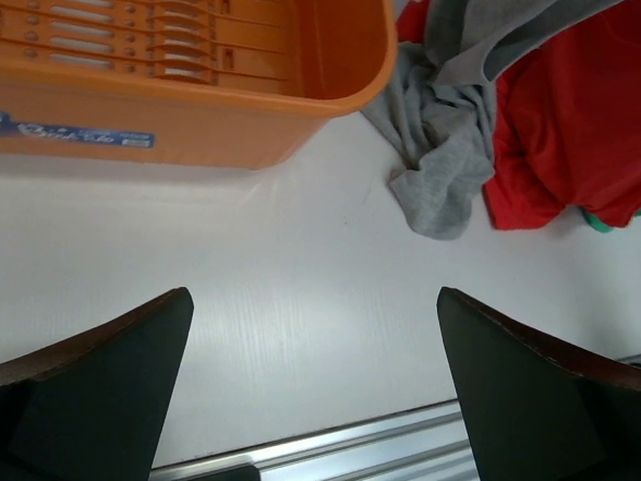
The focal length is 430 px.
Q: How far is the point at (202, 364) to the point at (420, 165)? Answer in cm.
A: about 31.2cm
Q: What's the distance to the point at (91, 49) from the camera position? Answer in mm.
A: about 384mm
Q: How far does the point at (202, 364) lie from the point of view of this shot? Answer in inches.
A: about 14.8in
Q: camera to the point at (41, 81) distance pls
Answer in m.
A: about 0.223m
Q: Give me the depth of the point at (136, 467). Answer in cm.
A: about 10.5cm
